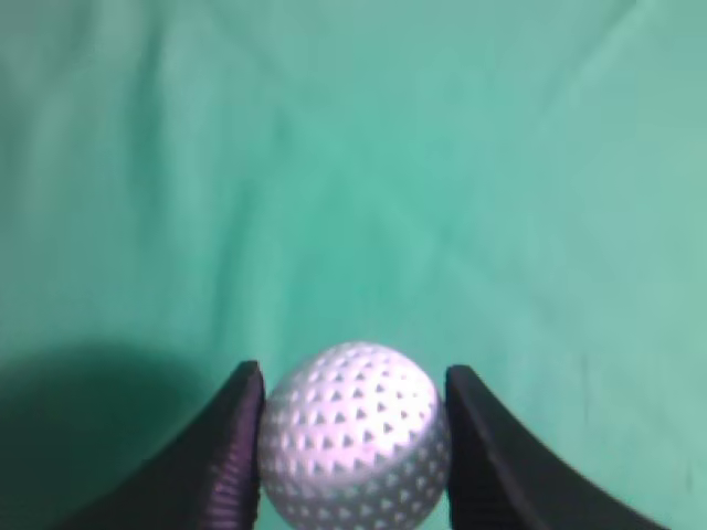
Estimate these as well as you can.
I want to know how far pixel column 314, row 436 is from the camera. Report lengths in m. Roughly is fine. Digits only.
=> 0.10
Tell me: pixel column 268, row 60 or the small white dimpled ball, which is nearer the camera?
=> small white dimpled ball
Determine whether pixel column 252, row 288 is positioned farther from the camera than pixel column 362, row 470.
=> Yes
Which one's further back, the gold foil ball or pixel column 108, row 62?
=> Not in the image
